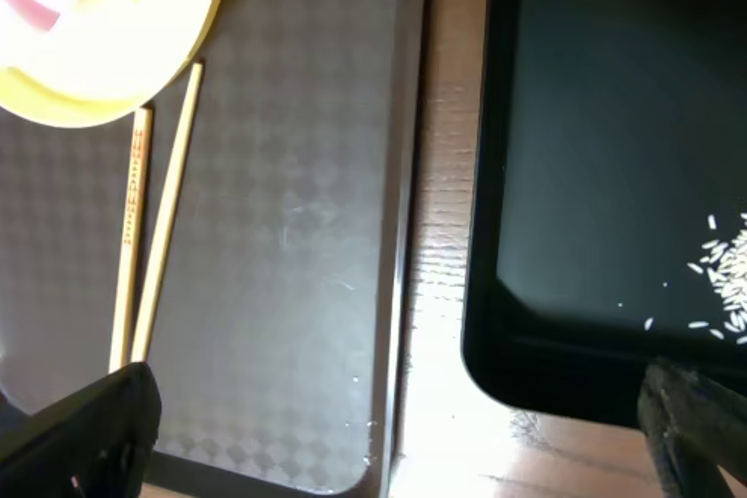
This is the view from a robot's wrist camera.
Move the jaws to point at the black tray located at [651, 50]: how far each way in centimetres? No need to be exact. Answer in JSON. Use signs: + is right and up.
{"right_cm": 10, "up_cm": 5}

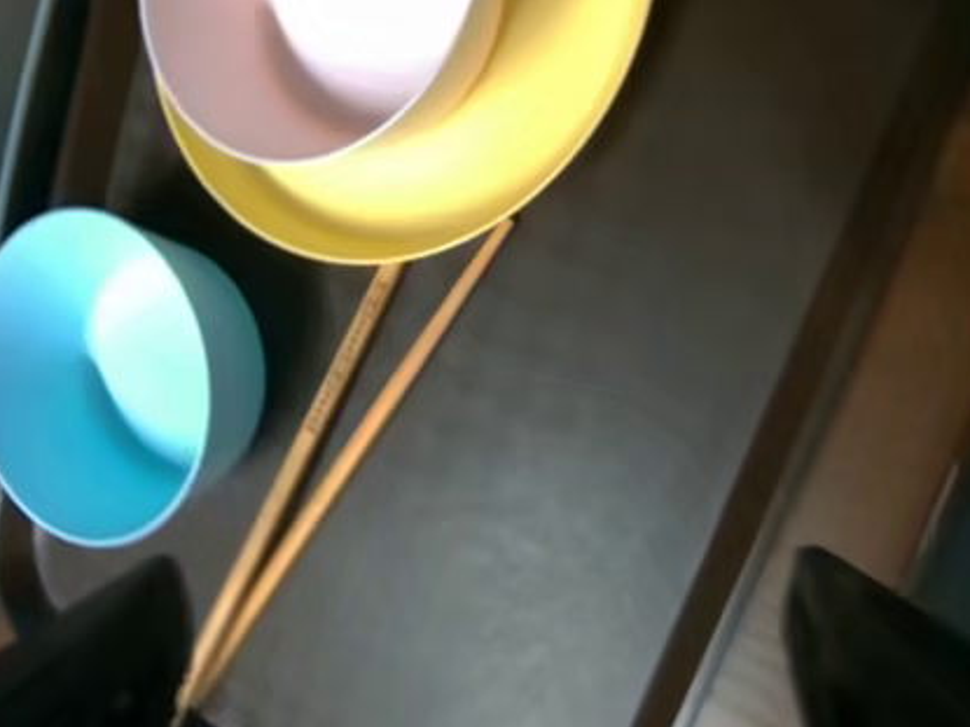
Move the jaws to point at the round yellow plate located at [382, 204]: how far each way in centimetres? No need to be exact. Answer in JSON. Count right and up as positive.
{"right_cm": -3, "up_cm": 0}

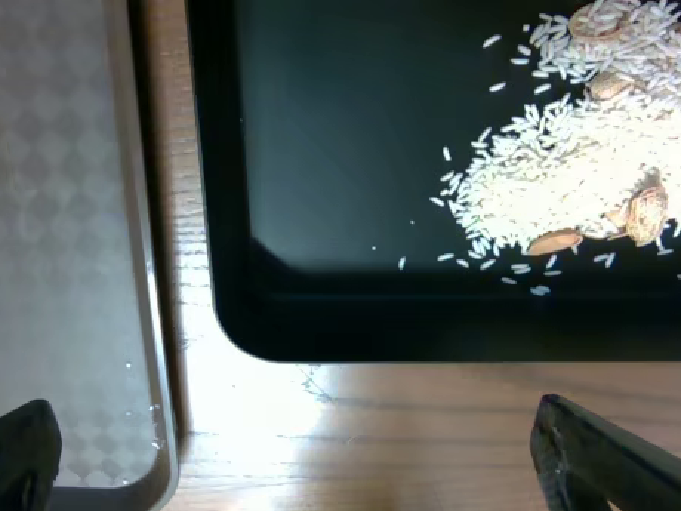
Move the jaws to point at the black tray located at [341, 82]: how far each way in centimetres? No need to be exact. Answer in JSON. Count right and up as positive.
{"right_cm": 2, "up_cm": 6}

